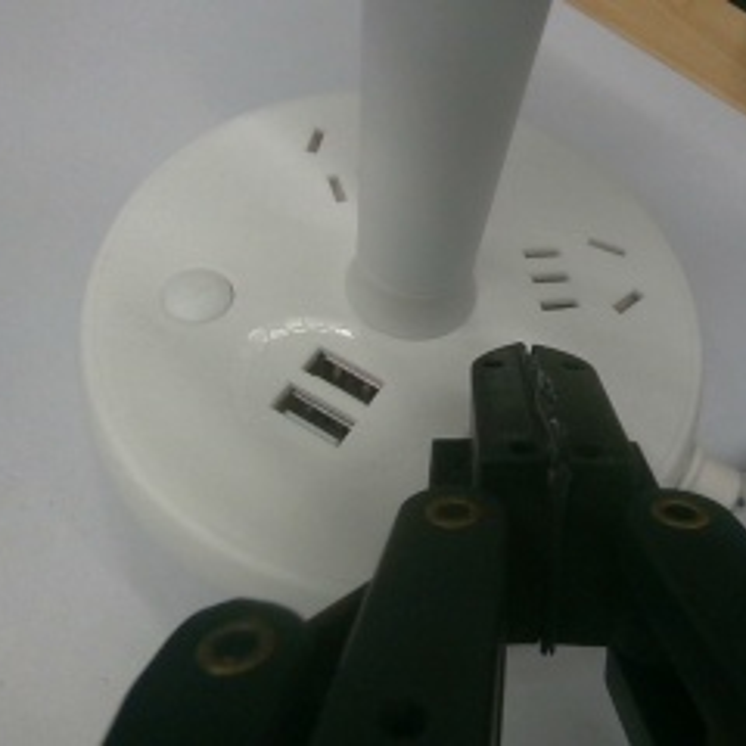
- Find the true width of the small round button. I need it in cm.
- 1.2 cm.
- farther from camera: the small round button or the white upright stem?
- The small round button.
